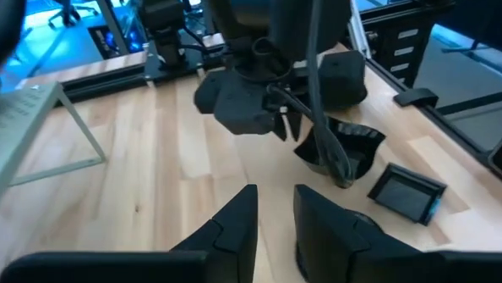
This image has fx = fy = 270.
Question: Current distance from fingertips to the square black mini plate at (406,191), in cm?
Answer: The square black mini plate at (406,191) is 25.7 cm away.

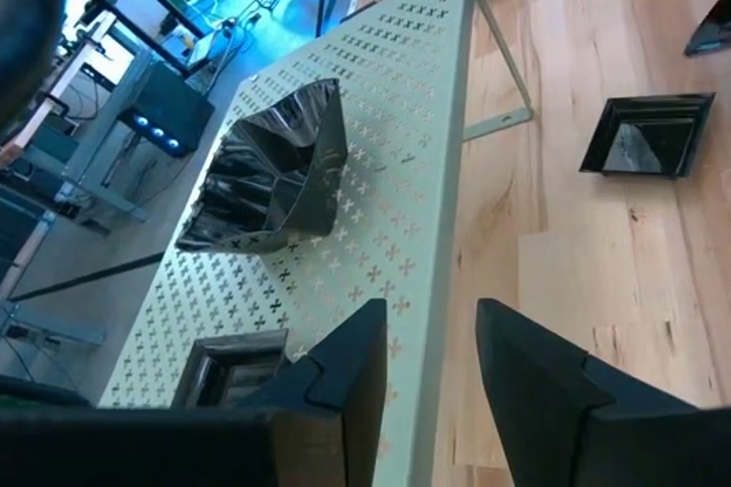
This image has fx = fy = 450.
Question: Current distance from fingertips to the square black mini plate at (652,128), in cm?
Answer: The square black mini plate at (652,128) is 24.9 cm away.

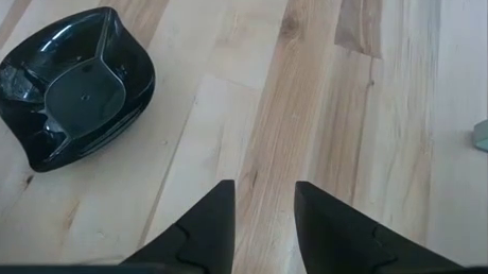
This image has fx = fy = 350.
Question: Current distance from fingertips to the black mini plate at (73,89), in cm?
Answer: The black mini plate at (73,89) is 16.6 cm away.

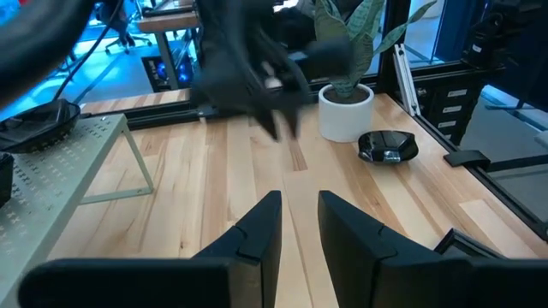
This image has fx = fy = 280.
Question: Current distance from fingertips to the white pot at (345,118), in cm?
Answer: The white pot at (345,118) is 38.1 cm away.

